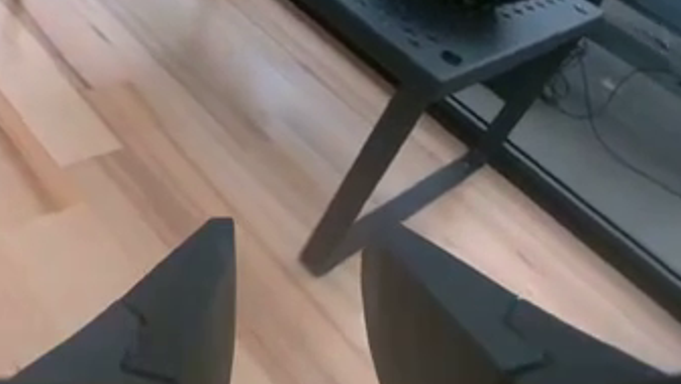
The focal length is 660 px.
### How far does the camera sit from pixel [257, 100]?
0.452 meters

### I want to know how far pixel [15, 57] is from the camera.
0.376 meters

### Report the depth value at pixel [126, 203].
0.337 meters

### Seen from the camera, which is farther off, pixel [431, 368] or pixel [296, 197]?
Pixel [296, 197]

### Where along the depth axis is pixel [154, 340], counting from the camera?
0.064 meters

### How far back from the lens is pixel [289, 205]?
0.391 meters

